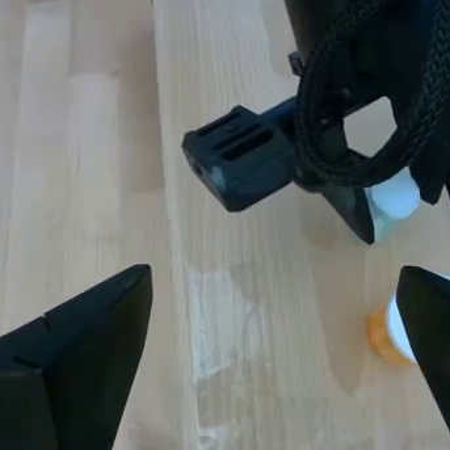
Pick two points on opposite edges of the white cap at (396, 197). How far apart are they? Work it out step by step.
Physical size: about 2.5 cm
Endpoints: (379, 207), (418, 186)
Apparent size = sqrt((418 - 379)^2 + (207 - 186)^2) = 44 px
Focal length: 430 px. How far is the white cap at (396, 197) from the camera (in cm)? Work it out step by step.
Distance = focal length * physical size / apparent size = 430 * 2.5 / 44 = 24.4 cm
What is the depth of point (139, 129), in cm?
38.1
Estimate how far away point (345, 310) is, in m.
0.273
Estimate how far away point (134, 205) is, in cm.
35.6
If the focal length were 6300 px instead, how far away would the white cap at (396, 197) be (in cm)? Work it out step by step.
Distance = focal length * physical size / apparent size = 6300 * 2.5 / 44 = 358.0 cm
